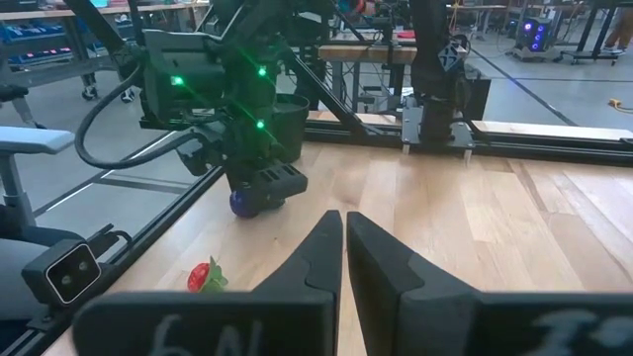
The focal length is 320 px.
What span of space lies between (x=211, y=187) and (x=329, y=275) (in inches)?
18.66

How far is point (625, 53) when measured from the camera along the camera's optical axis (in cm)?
489.2

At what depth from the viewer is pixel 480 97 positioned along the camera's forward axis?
2.240 metres

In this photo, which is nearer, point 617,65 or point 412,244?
point 412,244

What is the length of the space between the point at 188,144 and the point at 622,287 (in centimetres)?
46.4

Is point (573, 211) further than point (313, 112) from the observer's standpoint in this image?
No

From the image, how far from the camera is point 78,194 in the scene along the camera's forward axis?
203.5 centimetres

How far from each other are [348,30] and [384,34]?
31.9cm

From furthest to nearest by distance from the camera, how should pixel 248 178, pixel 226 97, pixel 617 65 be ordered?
1. pixel 617 65
2. pixel 248 178
3. pixel 226 97

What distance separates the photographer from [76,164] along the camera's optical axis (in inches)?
94.93

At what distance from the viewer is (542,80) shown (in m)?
4.174

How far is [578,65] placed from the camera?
4.835 m

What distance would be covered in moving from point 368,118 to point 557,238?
17.32 inches

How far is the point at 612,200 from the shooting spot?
0.447 m

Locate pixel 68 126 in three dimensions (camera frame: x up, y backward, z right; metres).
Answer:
(0.463, -2.948, -2.297)

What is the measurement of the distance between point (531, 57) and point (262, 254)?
6.232 m

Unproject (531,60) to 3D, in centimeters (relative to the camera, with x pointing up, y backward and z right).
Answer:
(187.9, -517.7, 353.2)

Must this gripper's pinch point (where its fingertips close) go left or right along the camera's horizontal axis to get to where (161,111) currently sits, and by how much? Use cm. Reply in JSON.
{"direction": "left", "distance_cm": 15.2}

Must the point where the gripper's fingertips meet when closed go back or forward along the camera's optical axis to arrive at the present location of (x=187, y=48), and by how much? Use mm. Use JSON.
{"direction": "forward", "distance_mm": 187}

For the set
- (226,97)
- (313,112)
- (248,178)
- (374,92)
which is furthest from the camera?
(374,92)

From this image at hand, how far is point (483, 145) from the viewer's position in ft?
1.896

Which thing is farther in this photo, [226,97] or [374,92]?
[374,92]

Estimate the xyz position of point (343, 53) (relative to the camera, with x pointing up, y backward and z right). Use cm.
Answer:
(69.0, -180.9, 15.9)

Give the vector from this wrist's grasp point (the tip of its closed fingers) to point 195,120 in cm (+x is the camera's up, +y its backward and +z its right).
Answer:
(7.6, -22.0, -13.4)

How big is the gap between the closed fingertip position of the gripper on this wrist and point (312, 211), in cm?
33.6

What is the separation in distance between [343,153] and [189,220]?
0.297 metres

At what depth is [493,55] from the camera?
5.063 metres
